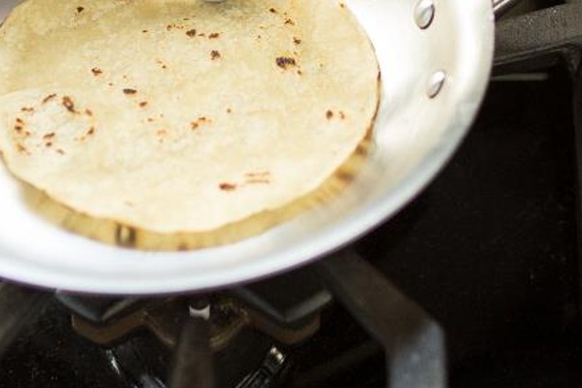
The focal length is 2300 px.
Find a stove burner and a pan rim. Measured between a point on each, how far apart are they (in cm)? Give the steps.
Stove burner: at (226, 332), depth: about 83.0 cm
Pan rim: at (155, 263), depth: about 80.1 cm
Gap in the image plane: about 3.8 cm
Depth gap = 83.0 - 80.1 = 2.9 cm
Distance = sqrt(gap in the image plane^2 + depth gap^2) = sqrt(3.8^2 + 2.9^2) = 4.8 cm
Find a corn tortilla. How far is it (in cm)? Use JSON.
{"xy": [179, 103], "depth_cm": 85.9}
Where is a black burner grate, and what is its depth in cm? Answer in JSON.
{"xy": [420, 295], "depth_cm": 87.0}
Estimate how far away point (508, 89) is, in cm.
92.9
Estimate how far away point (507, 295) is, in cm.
87.0
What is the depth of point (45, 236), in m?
0.82
